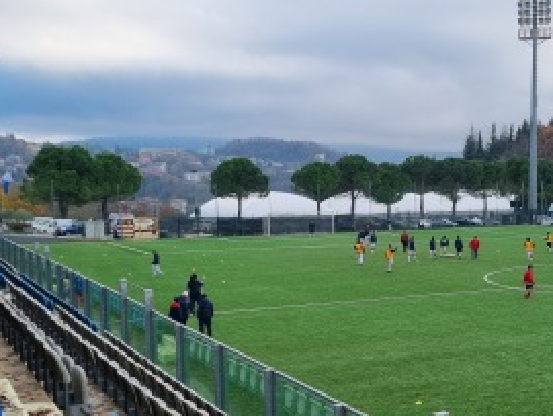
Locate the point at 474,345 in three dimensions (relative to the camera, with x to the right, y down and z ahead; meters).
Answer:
(4.70, 3.27, 21.74)

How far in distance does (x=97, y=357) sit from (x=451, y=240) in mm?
49355

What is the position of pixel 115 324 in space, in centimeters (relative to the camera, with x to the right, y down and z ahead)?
(-296, 220, 1788)

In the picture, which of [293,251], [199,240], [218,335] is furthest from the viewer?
[199,240]

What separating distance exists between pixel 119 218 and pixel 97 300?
5761 cm

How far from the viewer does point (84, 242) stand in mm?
66333

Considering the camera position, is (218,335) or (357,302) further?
(357,302)

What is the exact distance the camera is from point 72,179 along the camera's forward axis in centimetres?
8258

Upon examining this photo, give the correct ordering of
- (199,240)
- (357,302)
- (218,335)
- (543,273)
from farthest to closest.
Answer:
(199,240) > (543,273) > (357,302) > (218,335)

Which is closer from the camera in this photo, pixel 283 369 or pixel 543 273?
pixel 283 369

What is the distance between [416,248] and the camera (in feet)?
176

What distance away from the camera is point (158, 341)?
15.4m

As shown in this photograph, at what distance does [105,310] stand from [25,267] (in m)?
9.33

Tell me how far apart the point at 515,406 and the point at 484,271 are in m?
24.2

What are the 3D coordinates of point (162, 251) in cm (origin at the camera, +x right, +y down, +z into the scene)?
(-658, 258, 5627)

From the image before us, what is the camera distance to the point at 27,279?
23.6 metres

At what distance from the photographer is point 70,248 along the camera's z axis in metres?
58.7

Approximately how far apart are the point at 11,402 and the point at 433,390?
9.93 m

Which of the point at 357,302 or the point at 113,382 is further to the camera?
the point at 357,302

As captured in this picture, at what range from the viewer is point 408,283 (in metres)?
35.1

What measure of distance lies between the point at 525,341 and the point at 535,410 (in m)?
6.96

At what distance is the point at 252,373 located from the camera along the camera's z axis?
11.5 m

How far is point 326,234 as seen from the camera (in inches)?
2905
